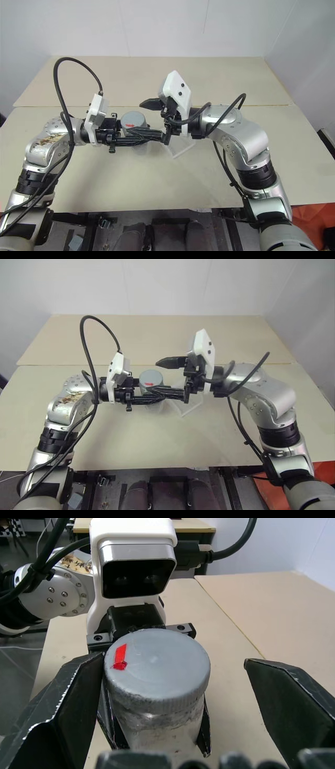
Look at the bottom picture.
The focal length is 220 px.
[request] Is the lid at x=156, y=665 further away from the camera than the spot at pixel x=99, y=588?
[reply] No.
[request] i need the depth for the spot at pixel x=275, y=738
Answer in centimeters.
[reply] Around 8.3 centimeters.
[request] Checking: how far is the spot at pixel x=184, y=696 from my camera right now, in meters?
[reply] Around 0.082 meters.
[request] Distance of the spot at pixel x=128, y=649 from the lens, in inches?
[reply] Around 3.9 inches.
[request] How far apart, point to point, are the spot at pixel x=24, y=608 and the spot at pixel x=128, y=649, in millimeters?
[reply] Around 183 millimeters.
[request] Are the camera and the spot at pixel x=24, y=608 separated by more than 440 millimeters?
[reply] No.
